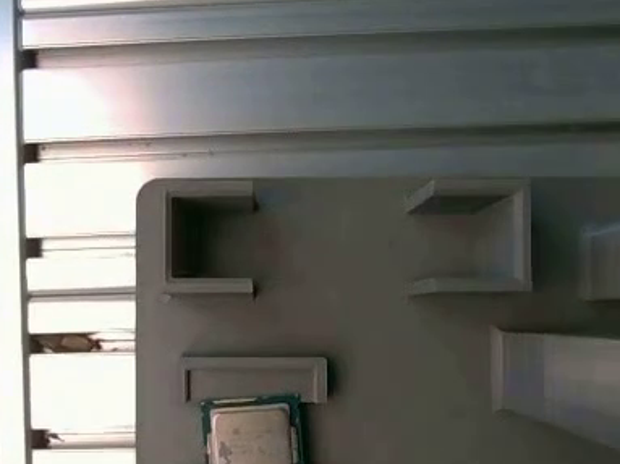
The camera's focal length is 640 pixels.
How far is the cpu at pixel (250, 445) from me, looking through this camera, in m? 0.234 m.
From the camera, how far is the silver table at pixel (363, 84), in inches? It's roughly 10.8 in from the lens.
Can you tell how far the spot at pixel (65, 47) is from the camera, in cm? It's 26.7 cm away.
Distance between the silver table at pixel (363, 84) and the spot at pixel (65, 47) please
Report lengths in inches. I'd say 4.9 in.
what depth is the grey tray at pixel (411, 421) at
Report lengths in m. I'd estimate 0.254 m.
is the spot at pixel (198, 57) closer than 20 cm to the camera no
